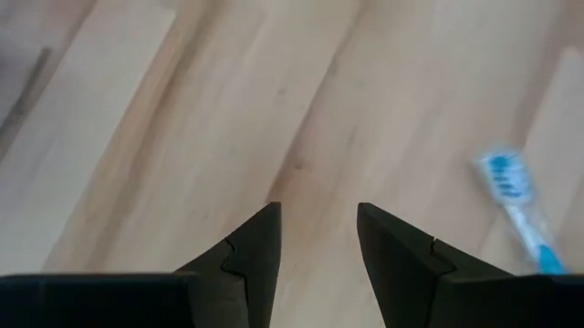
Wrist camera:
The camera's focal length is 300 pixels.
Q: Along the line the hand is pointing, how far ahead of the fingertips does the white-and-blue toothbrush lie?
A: 0.07 m from the fingertips.
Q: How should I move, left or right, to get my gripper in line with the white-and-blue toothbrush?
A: Going by the photo, right.
